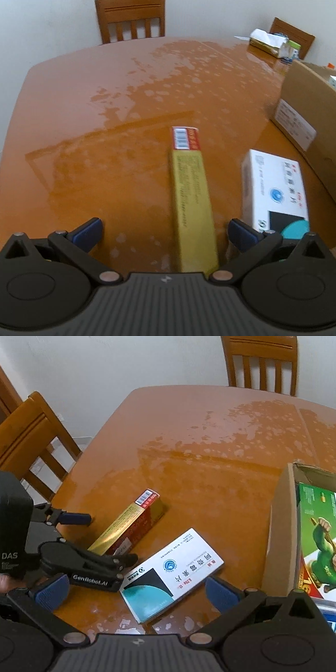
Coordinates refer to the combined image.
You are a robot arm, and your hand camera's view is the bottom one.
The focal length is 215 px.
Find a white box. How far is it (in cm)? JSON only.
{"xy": [175, 573], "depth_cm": 23.5}
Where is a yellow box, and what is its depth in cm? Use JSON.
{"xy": [130, 525], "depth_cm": 26.8}
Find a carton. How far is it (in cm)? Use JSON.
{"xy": [278, 536], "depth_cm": 17.3}
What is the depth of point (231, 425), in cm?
37.8
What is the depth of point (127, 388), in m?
1.16
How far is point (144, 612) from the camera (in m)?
0.22
